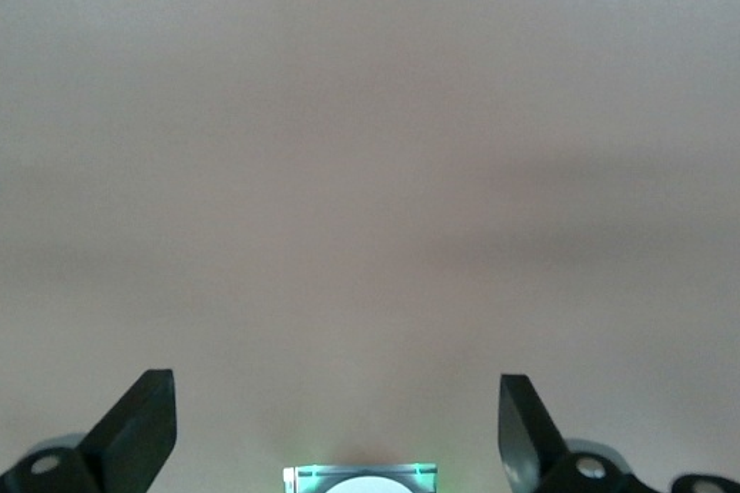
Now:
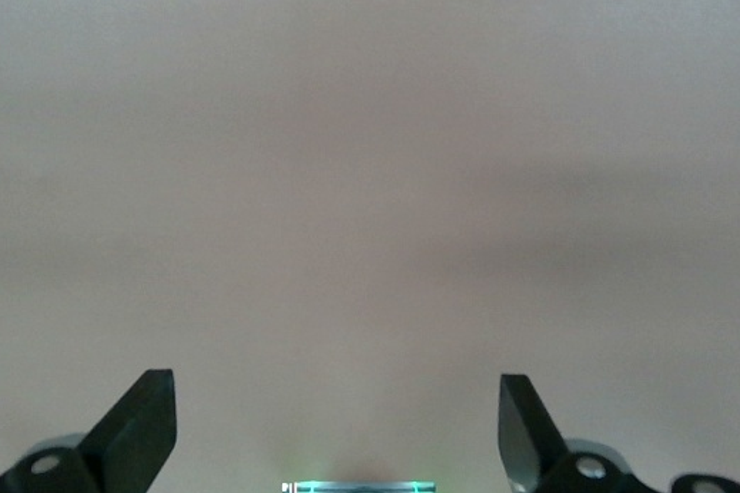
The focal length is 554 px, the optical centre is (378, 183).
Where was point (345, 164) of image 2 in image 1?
[336, 145]
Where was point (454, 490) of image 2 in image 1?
[456, 471]
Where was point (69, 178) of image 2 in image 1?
[57, 167]
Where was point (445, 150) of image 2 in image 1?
[437, 127]
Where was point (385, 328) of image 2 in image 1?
[382, 310]
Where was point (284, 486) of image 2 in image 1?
[285, 471]
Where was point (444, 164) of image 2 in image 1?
[436, 142]
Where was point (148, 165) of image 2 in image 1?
[137, 151]
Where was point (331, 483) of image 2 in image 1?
[333, 467]
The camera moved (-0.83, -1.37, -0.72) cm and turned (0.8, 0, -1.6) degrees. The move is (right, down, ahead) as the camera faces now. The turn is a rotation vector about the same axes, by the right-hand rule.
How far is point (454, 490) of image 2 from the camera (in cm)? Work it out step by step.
Same point in image 1: (456, 471)
Lens distortion: small
Without the rotation = (456, 471) rotated by (-0.8, 0, 1.6) degrees = (448, 483)
Disparity in y = 483 - 490 = -7 px, too small to triangulate
Depth ≈ 71.4 cm
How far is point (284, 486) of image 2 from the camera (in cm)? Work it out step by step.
Same point in image 1: (285, 471)
Lens distortion: small
Without the rotation = (285, 471) rotated by (-0.8, 0, 1.6) degrees = (276, 478)
Disparity in x = 276 - 284 = -8 px, too small to triangulate
Depth ≈ 70.1 cm
